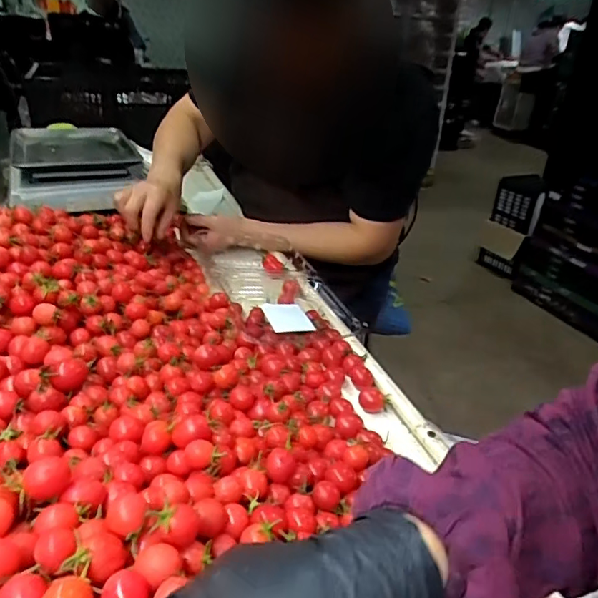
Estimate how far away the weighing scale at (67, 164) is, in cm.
115.3
